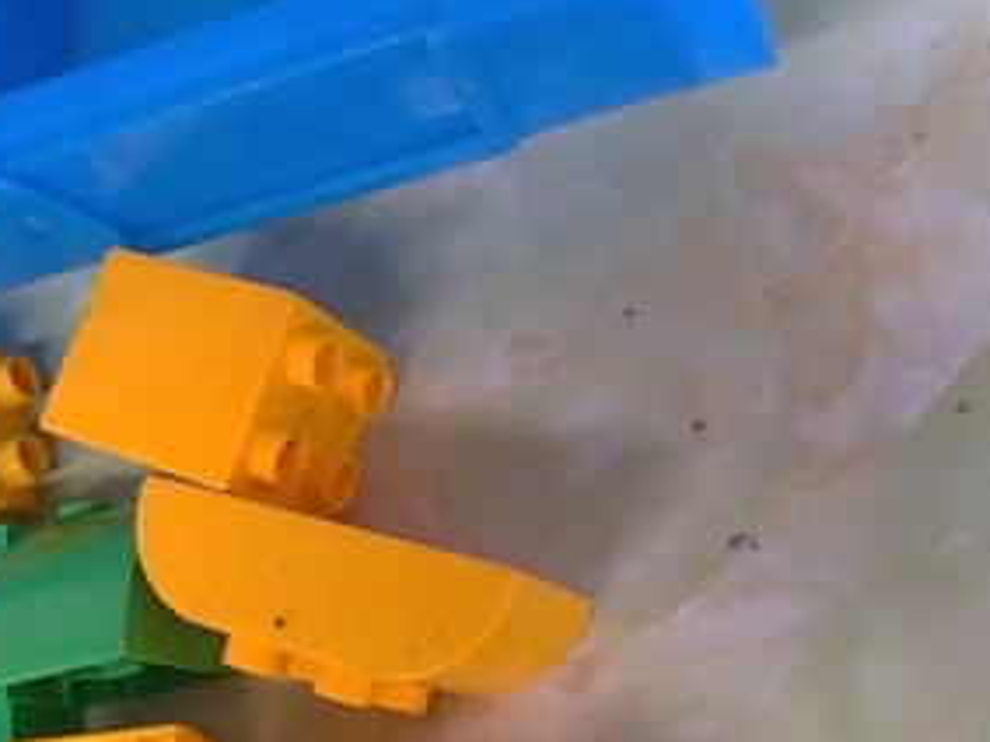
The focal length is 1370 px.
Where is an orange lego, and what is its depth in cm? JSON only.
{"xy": [218, 383], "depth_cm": 20.7}
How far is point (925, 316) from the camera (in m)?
0.202
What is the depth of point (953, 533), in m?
0.192
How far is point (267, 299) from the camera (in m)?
0.207
